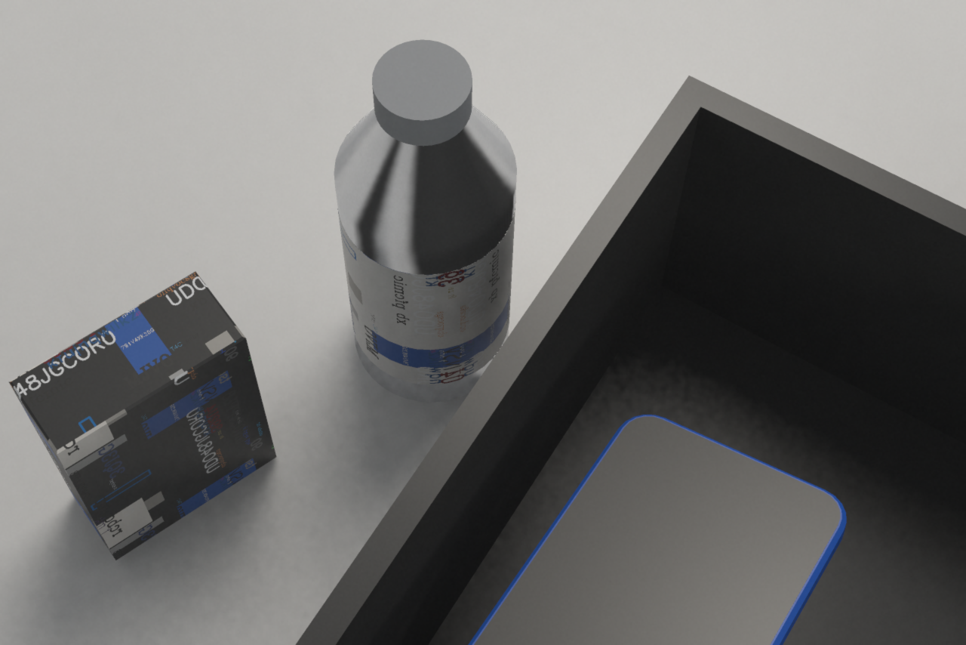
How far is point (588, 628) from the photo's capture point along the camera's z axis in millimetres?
458

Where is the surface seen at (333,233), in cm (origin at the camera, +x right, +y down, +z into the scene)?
(-6.0, -3.6, 63.2)

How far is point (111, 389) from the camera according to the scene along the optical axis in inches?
19.38

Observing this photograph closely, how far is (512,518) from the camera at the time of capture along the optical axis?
571mm

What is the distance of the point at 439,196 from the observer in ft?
1.606

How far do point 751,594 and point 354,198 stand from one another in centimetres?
17.3

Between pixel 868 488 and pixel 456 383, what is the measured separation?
0.512ft

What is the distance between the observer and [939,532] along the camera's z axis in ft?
1.872

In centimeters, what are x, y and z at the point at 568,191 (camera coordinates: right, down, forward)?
(3.5, -5.3, 64.3)

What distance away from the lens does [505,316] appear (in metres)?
0.576

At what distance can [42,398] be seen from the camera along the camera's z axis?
49.1 cm

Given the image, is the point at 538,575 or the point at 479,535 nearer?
the point at 538,575

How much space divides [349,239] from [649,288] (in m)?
0.133

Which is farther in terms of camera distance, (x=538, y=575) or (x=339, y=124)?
(x=339, y=124)

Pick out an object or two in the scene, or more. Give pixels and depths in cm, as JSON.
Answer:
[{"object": "bottle", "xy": [426, 226], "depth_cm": 49.5}]

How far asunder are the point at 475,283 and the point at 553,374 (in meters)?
0.042

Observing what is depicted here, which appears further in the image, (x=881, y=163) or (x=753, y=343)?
(x=881, y=163)

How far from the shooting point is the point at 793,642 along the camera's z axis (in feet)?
1.805
